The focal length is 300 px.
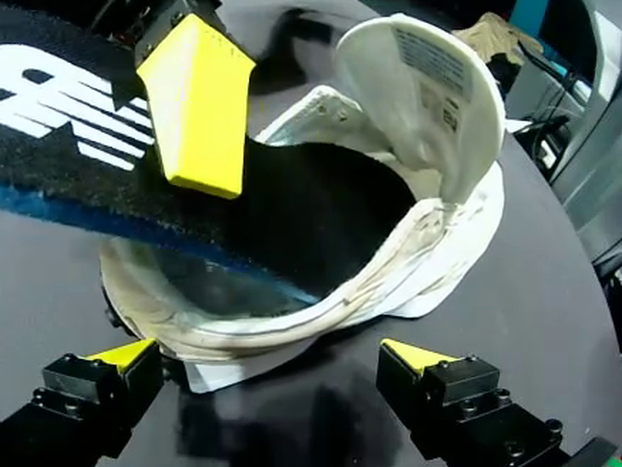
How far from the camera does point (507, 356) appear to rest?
0.614 ft

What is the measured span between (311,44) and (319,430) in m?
0.480

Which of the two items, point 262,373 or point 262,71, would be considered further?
point 262,71

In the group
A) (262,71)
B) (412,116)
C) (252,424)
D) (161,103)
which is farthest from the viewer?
(262,71)

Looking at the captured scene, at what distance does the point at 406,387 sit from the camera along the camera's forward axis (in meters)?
0.082

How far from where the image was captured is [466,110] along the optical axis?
91 millimetres

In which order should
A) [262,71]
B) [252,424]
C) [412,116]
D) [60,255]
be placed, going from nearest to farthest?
[412,116] < [252,424] < [60,255] < [262,71]

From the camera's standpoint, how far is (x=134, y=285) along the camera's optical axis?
8.9cm

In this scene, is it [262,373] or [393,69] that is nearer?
[393,69]

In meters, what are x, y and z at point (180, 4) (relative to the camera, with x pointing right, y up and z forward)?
(-0.033, 0.061, 0.057)

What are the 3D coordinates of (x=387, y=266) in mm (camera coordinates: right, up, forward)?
(30, -13, 116)

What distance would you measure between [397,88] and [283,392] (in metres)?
0.172

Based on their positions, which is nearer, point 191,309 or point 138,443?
point 191,309

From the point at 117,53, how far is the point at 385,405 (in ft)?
0.695

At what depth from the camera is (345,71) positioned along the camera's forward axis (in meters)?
0.119

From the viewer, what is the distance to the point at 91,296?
6.77 inches

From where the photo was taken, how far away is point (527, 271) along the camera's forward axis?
0.759 ft

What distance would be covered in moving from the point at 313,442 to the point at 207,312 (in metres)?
0.115

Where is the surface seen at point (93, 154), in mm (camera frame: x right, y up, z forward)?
(-36, 13, 39)

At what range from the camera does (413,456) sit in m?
0.146

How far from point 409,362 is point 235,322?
0.061 metres

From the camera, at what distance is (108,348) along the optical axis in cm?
15.7

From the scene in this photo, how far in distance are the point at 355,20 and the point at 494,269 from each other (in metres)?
0.545
